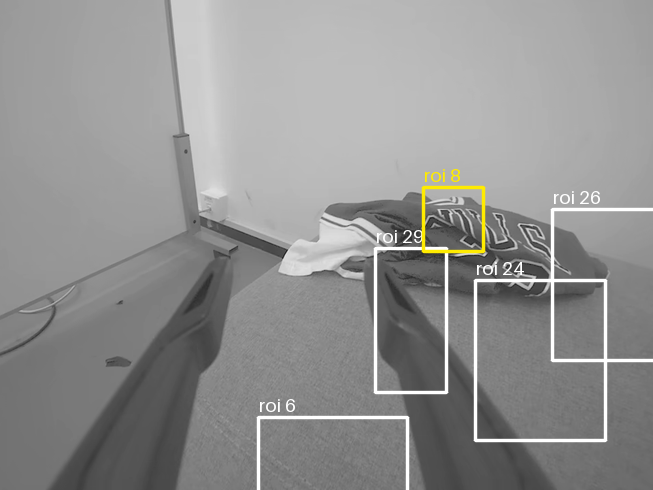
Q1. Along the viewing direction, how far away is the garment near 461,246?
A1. 36.5 centimetres.

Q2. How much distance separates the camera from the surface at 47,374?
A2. 66.4 centimetres.

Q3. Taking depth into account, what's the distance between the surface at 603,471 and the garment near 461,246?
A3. 20.3 centimetres.

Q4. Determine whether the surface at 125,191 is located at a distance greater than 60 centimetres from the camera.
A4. Yes.

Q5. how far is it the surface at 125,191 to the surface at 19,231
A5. 25.9 centimetres.

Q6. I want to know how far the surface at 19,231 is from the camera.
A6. 65.6 centimetres.

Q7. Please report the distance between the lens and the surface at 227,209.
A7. 113.9 centimetres.

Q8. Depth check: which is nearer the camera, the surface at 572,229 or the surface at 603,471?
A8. The surface at 603,471.

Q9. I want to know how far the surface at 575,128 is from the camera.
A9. 61.4 centimetres.

